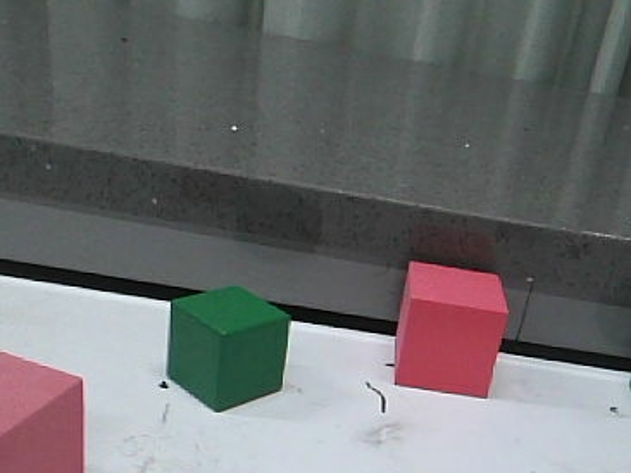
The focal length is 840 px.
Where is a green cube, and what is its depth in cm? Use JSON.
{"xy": [226, 335], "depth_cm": 44.3}
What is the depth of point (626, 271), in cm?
55.8
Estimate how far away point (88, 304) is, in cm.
54.9
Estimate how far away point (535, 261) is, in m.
0.557
